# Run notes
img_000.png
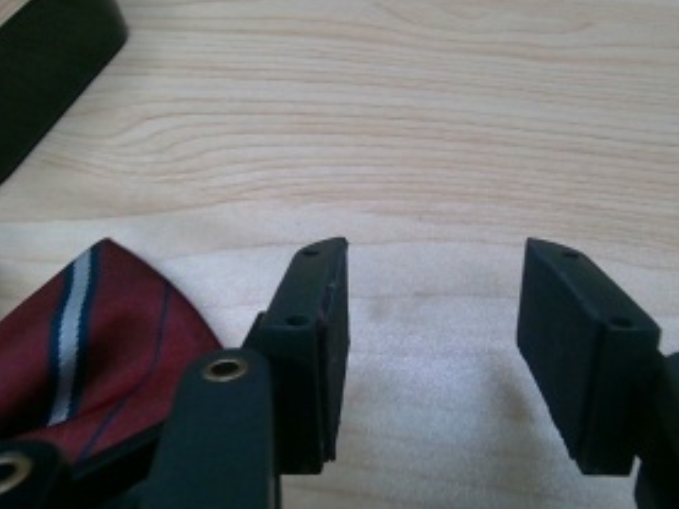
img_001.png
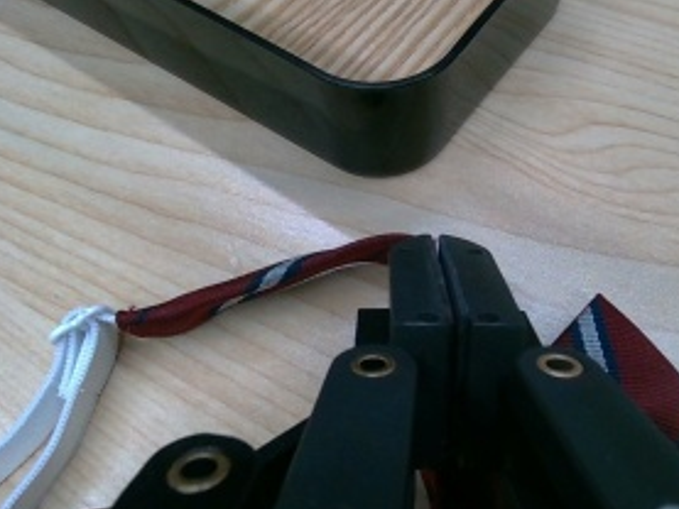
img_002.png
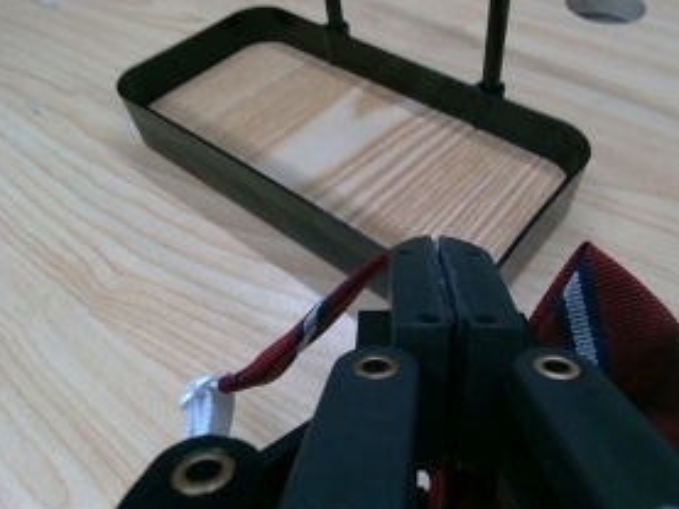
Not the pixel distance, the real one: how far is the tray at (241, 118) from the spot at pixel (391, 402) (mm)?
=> 220 mm.
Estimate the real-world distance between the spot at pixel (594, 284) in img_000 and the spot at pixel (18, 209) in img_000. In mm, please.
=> 150 mm.
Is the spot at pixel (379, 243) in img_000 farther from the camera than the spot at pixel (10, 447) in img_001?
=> Yes.
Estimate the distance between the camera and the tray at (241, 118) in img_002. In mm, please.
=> 262 mm.
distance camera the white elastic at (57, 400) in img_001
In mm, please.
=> 110 mm.
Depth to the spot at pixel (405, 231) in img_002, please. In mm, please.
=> 208 mm.
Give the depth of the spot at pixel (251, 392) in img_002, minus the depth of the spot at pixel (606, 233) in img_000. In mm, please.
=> 49 mm.
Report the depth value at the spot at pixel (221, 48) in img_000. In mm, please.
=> 189 mm.
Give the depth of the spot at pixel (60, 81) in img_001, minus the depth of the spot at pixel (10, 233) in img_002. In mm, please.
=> -85 mm.
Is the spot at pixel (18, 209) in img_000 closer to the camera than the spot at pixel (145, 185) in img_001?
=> No.
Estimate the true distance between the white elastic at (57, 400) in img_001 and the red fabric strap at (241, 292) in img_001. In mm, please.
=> 42 mm.
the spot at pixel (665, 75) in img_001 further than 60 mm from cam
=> Yes.
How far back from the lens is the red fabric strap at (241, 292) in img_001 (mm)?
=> 111 mm.
